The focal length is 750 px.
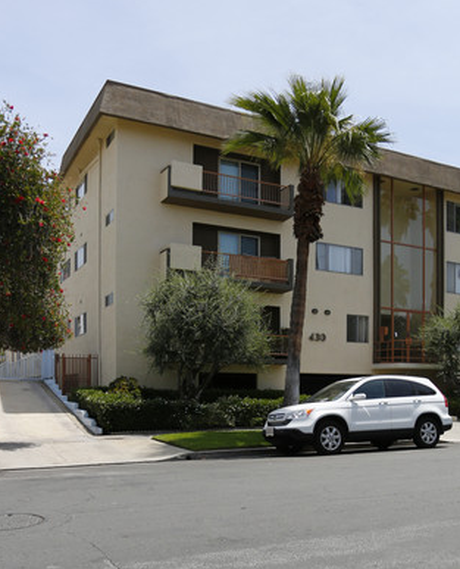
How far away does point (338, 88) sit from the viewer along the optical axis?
779 inches

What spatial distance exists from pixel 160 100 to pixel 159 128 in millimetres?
960

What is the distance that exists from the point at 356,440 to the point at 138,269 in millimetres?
11788

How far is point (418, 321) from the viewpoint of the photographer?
1268 inches

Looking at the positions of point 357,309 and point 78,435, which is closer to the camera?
point 78,435

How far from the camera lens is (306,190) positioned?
792 inches

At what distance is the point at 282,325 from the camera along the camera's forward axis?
28.0 meters

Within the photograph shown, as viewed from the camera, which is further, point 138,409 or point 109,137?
point 109,137

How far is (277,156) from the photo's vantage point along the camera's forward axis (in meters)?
20.4

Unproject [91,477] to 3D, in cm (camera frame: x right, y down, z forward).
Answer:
(-223, 313, 1243)

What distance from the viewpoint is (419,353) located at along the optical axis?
104ft

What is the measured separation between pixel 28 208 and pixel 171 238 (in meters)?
11.4

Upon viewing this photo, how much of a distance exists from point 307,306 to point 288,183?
482 centimetres

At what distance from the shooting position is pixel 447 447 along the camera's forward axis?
57.8ft

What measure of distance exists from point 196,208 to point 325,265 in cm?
611

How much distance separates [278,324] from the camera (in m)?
28.0

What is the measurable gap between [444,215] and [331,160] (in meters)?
15.1

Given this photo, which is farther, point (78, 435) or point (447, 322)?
point (447, 322)

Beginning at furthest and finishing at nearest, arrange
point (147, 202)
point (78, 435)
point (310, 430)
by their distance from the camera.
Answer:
1. point (147, 202)
2. point (78, 435)
3. point (310, 430)

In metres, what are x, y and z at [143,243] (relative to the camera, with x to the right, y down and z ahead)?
(-2.94, -1.41, 26.15)

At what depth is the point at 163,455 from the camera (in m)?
16.1

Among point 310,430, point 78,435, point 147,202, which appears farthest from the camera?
point 147,202

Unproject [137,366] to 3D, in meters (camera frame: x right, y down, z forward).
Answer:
(-3.07, 2.76, 25.54)
